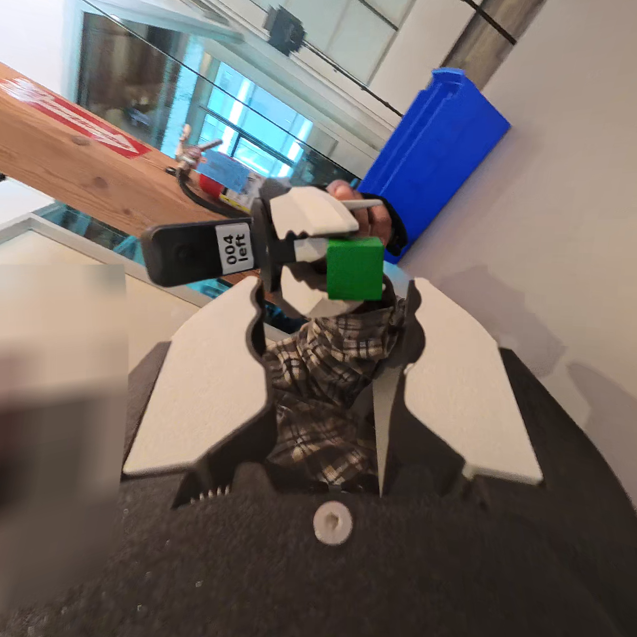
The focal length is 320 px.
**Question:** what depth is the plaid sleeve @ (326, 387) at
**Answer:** about 18.2 inches

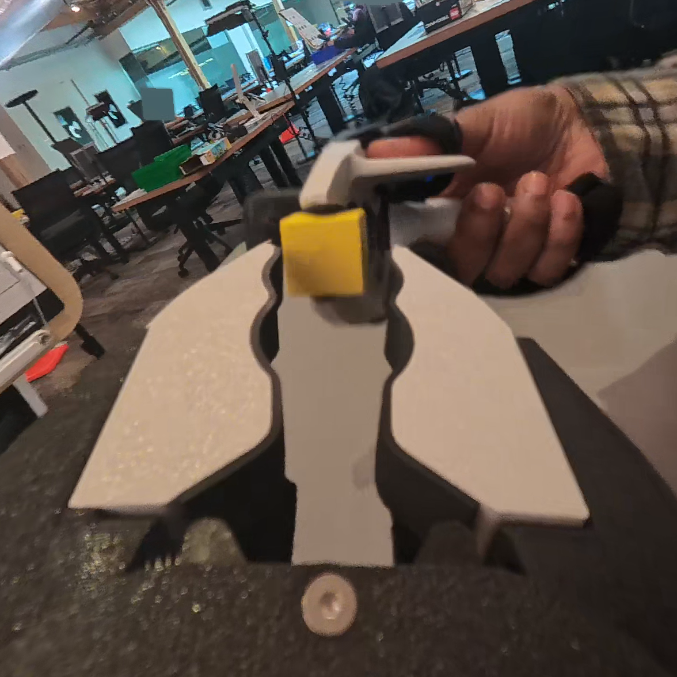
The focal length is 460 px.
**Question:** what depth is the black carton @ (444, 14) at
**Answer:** about 61.1 inches

